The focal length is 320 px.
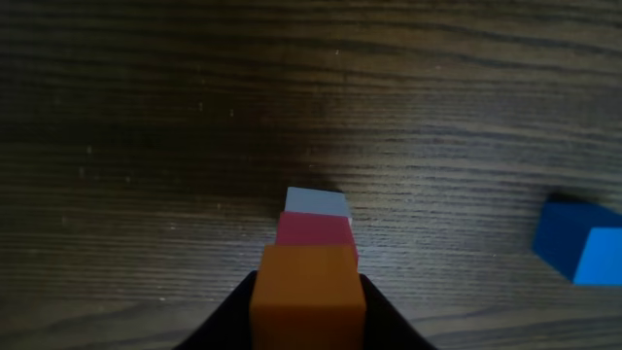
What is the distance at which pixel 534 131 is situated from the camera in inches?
5.33

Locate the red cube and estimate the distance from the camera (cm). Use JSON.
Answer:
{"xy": [316, 230], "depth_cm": 10.8}

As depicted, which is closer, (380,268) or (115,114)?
(115,114)

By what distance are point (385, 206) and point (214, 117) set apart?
86mm

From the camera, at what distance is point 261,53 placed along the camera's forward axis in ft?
0.415

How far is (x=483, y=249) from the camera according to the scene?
0.498 feet

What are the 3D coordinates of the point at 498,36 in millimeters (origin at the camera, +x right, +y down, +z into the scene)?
(77, -56, 124)

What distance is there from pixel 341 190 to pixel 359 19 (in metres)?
0.071

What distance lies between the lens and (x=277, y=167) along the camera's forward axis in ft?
0.459

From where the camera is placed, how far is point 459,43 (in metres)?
0.125

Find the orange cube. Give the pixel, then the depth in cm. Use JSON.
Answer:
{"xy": [306, 298], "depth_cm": 7.4}

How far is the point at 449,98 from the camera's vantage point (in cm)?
13.1

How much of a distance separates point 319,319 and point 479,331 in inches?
5.47

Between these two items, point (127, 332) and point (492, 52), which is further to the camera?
point (127, 332)

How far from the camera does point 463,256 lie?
153mm

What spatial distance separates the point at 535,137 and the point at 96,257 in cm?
21.1

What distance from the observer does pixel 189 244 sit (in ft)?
0.495

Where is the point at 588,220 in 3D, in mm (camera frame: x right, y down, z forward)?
(116, 18, 127)

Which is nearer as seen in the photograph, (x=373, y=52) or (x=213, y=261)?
(x=373, y=52)
